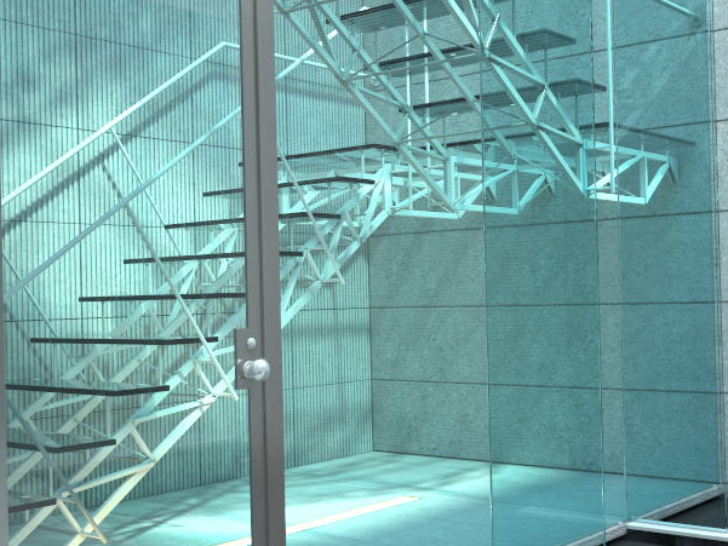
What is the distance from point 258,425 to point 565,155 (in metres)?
1.27

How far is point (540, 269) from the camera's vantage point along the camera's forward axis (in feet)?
10.6

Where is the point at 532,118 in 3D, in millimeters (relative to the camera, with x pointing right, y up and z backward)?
(507, 467, -3258)

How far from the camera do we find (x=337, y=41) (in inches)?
112

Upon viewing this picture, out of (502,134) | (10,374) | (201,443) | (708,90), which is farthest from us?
(708,90)

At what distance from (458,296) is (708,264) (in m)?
1.15

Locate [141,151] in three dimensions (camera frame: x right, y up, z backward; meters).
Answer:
(-0.48, 0.26, -2.31)

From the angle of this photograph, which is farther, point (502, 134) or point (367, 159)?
point (502, 134)

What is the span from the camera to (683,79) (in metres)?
3.94

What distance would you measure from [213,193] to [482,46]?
126 centimetres

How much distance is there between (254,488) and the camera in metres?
2.54

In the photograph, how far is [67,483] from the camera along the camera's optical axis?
84.0 inches

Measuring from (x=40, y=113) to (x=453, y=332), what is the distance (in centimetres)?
151

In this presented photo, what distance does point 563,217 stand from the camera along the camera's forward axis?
3190 mm

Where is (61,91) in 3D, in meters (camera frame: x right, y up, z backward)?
(-0.61, 0.37, -2.16)

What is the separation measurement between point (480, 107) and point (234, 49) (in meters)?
1.06

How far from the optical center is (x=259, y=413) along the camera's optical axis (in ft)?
8.41

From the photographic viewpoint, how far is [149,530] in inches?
90.3

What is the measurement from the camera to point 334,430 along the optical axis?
2776mm

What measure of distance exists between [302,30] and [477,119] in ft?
2.69

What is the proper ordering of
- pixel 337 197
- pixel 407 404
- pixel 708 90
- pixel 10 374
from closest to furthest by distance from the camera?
pixel 10 374, pixel 337 197, pixel 407 404, pixel 708 90

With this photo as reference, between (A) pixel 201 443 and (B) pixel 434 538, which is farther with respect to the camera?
(B) pixel 434 538
